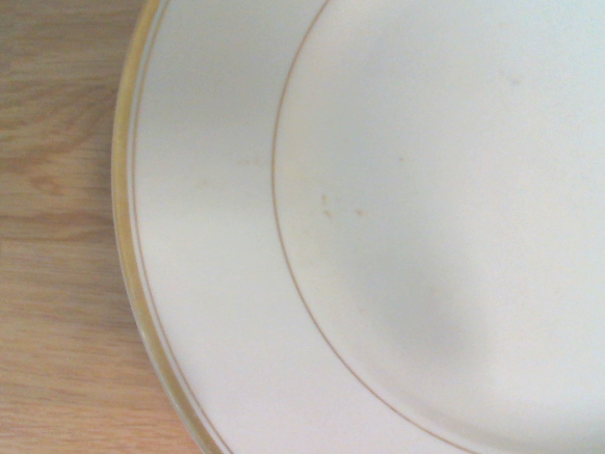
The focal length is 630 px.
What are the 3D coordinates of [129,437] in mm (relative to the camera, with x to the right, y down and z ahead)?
(-54, 66, 199)

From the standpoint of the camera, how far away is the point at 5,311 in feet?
0.66

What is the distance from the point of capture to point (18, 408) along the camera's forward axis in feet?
0.66

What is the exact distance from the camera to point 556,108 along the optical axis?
194 mm

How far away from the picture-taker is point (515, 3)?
0.638 feet

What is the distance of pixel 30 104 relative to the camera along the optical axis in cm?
20.3

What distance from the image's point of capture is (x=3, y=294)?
20.2cm

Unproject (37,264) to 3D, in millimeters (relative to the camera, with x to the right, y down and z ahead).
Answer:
(-84, 12, 202)

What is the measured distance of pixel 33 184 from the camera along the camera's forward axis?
7.98 inches

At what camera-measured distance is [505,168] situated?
194mm

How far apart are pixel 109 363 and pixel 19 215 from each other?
0.06 meters

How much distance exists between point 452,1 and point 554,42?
33mm

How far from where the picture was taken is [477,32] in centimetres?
19.5

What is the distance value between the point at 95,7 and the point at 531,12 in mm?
136

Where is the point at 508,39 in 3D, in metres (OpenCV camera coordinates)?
(0.063, -0.057, 0.194)

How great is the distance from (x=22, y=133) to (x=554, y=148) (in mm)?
167

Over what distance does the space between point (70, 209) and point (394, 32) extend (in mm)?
116

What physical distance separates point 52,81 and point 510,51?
5.67 inches
